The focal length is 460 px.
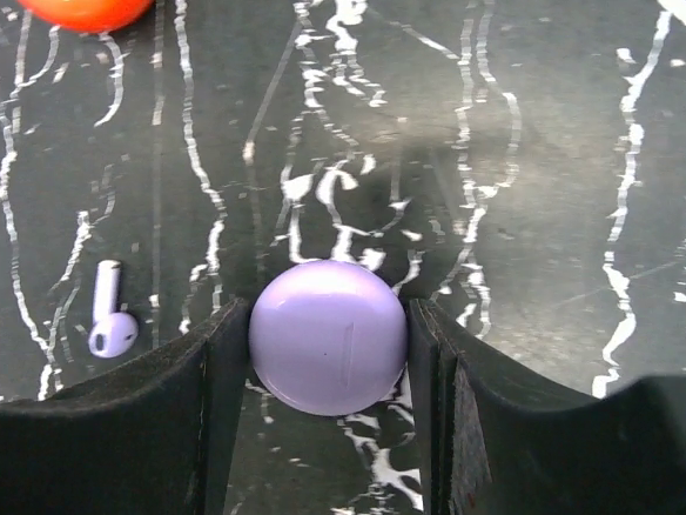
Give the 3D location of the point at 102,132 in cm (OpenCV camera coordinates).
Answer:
(-8.2, -4.3, 15.9)

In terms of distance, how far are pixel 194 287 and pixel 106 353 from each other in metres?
0.036

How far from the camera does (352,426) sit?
6.40 inches

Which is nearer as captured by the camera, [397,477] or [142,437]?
[142,437]

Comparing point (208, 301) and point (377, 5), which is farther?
point (208, 301)

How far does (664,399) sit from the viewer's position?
40 millimetres

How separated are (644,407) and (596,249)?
114 mm

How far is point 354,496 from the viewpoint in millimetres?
167

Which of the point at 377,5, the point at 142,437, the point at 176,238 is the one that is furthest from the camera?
the point at 176,238

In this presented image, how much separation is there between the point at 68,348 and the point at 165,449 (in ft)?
0.386

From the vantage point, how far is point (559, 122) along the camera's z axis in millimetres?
137

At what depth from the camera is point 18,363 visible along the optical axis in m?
0.179

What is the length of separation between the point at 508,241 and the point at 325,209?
5.9cm

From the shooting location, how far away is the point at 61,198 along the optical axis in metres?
0.165

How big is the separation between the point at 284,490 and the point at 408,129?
5.34 inches

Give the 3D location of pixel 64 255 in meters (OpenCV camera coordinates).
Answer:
(-0.101, -0.001, 0.168)

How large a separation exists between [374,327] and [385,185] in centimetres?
4.5

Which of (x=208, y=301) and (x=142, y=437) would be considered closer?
(x=142, y=437)

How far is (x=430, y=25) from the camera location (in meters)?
0.138

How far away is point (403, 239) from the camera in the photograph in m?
0.149

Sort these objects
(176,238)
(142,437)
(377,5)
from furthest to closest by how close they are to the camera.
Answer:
(176,238) > (377,5) > (142,437)

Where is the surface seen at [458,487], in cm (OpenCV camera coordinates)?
(2.4, 4.8, 9.6)

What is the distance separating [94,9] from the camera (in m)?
0.136
